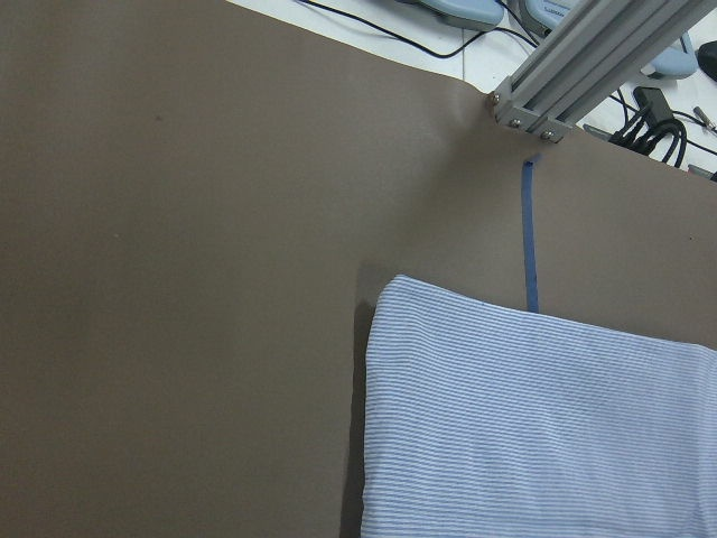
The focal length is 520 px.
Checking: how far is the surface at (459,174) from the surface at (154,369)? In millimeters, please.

257

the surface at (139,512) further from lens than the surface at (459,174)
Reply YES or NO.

NO.

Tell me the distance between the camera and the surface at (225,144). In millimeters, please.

334

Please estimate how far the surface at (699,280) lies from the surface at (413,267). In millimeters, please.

287

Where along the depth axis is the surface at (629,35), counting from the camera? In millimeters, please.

347

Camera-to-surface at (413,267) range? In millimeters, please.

355

